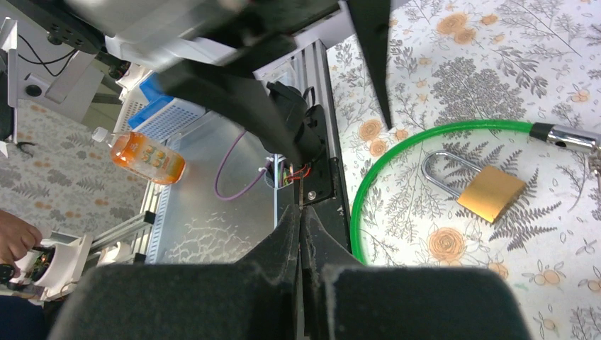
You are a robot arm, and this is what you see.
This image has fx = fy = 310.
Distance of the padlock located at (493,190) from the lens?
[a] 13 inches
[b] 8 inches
a
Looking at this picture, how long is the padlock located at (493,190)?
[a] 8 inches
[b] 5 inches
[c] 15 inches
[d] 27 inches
b
